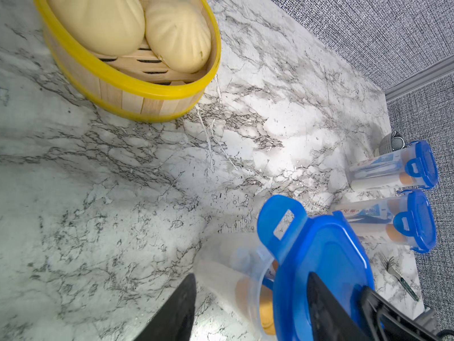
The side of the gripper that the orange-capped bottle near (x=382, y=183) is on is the right.
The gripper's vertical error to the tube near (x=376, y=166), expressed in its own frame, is 8.3 cm down.
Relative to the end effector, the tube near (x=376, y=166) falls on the right.
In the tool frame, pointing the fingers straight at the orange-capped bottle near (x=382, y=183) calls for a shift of 28.0 cm to the right and 10.8 cm down.
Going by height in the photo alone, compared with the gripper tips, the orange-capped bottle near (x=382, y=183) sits higher.
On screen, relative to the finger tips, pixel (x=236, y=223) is higher.
